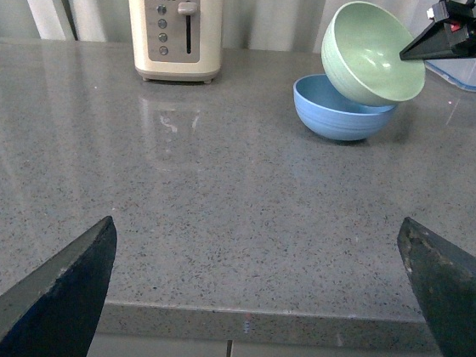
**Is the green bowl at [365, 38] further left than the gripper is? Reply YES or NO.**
NO.

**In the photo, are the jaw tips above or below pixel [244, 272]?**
Above.

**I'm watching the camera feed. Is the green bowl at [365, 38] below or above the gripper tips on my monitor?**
Above.

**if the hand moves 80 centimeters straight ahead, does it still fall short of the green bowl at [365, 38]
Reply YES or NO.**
NO.

